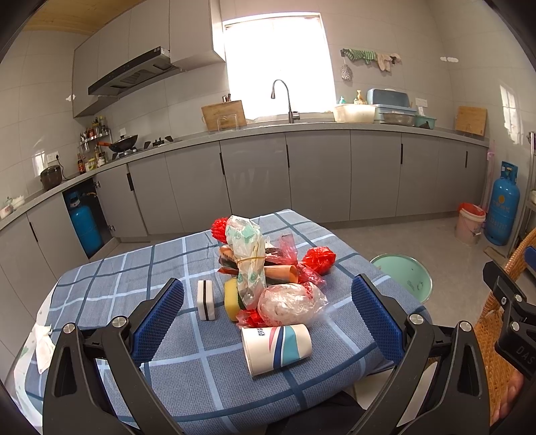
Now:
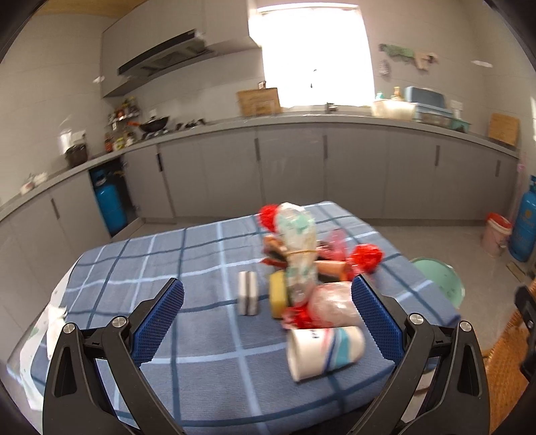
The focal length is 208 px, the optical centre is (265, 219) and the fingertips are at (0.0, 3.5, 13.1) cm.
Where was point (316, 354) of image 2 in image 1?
[264, 350]
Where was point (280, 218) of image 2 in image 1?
[229, 229]
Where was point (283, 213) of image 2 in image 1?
[233, 225]
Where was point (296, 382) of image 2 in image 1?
[252, 378]
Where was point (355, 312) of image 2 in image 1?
[301, 310]
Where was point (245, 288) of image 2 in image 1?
[202, 296]
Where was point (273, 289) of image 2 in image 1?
[227, 294]
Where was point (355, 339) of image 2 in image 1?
[303, 336]
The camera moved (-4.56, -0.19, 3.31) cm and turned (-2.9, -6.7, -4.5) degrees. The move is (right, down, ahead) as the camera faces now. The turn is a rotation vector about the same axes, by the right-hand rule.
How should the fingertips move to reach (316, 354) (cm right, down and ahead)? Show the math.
Match in image 1: (264, 350)
Lens distortion: too large to triangulate
Depth ≈ 19.5 cm
Right of the camera ≈ 5.8 cm
Down from the camera ≈ 15.3 cm
From the fingertips = (right, down, depth) - fingertips = (5.8, 15.3, 19.5) - (0.0, 3.5, 13.1) = (5.8, 11.8, 6.4) cm
Would closing now pinch that exact spot? no
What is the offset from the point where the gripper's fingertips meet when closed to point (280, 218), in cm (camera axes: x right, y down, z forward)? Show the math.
Match in image 1: (229, 229)
Lens distortion: small
With the camera's turn undone = (229, 229) rotated by (2.9, 6.7, 4.5) degrees = (253, 217)
Disparity in x = 253 - 280 = -27 px
Pixels from centre = 253 - 265 = -12 px
Depth = (focal length * move right - pixels from centre * move ahead) / disparity = (208 * (-4.56) - (-12) * 3.31) / (-27) = (-948.48 - (-39.72)) / (-27) = -908.76 / (-27) = 33.7 cm
Right of the camera ≈ 2.5 cm
Down from the camera ≈ -0.3 cm
From the fingertips = (right, down, depth) - fingertips = (2.5, -0.3, 33.7) - (0.0, 3.5, 13.1) = (2.5, -3.8, 20.6) cm
Would closing now pinch that exact spot? no
